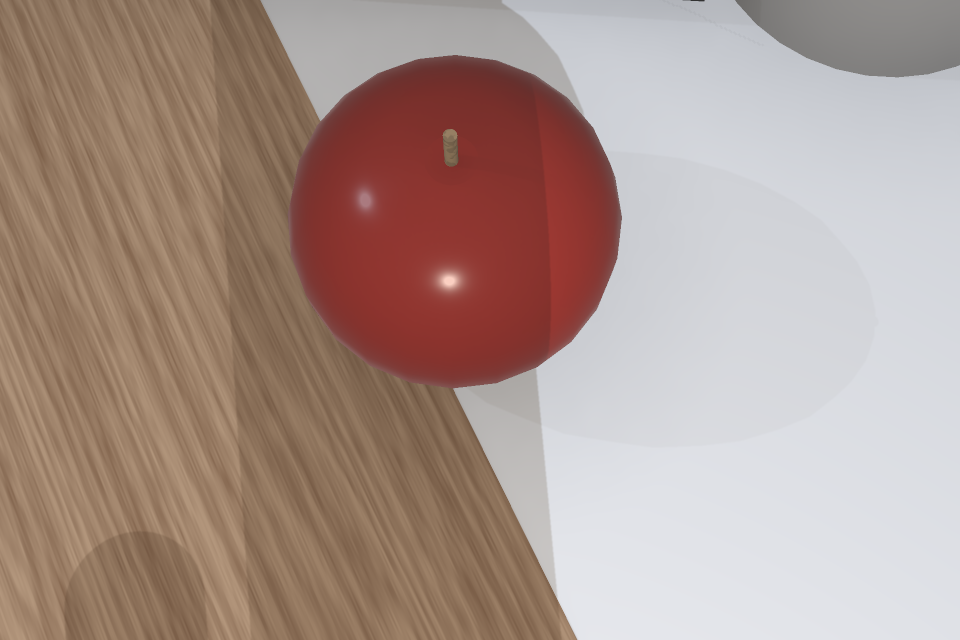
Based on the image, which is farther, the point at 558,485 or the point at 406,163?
the point at 558,485

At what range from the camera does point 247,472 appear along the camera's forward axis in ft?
0.809

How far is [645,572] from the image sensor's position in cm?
24.1

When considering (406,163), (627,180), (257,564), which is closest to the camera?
(406,163)

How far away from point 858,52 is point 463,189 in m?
0.123

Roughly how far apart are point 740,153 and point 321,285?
4.52 inches

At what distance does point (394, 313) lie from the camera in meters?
0.203

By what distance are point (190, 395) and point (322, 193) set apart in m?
0.071

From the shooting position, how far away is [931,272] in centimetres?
26.0

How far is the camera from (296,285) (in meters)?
0.259

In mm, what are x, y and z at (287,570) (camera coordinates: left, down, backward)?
(42, 55, -241)

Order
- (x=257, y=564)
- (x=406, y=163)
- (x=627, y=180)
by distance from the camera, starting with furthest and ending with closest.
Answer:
1. (x=627, y=180)
2. (x=257, y=564)
3. (x=406, y=163)

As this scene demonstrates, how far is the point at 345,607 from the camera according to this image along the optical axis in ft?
0.782

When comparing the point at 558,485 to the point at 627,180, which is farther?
the point at 627,180

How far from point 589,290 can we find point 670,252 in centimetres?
5.5

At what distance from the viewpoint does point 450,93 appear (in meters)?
0.205

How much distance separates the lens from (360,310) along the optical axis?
8.14 inches

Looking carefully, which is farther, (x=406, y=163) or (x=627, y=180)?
(x=627, y=180)

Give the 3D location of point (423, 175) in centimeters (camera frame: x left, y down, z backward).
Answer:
(1.0, -2.6, -19.9)

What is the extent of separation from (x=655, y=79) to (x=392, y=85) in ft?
0.293

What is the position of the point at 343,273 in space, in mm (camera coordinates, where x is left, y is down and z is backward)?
(25, -9, -205)

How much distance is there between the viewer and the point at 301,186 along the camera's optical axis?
213 mm
